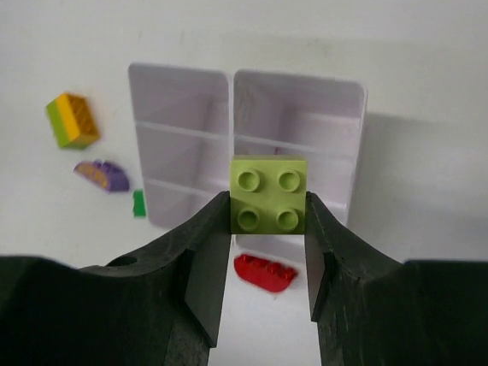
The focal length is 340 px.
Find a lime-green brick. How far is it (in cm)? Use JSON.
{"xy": [267, 184], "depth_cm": 13.7}
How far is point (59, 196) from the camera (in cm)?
45.7
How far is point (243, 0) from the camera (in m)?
0.392
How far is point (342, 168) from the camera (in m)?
0.344
